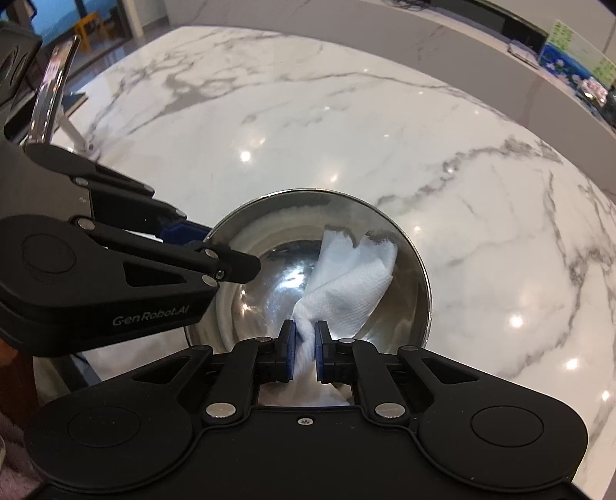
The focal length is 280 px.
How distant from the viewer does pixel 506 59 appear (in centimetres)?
74.8

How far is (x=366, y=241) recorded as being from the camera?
0.501 feet

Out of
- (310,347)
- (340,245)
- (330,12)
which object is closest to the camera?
(310,347)

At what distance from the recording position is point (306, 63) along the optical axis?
37.4cm

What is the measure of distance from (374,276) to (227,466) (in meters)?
0.119

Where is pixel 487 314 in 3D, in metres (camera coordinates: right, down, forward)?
(0.150, 0.047, 0.201)

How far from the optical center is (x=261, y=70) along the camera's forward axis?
0.364 meters

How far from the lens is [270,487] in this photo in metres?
0.036

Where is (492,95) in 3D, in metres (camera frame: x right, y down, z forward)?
(0.824, -0.717, 0.922)

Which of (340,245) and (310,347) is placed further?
(340,245)

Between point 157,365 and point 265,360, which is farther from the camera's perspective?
point 265,360

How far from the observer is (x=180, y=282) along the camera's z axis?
0.095m

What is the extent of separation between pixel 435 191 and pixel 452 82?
117.8 centimetres

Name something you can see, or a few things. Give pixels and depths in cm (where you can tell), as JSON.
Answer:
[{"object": "shiny steel bowl", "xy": [253, 234], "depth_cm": 16.1}, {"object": "white marble table", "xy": [462, 230], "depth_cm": 23.7}, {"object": "crumpled white paper towel", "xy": [354, 277], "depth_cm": 14.6}, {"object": "stand", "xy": [53, 89]}]

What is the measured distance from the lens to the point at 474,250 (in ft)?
0.747

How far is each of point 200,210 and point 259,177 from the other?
64 mm

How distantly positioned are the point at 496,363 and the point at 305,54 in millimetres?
496

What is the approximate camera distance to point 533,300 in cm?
20.5
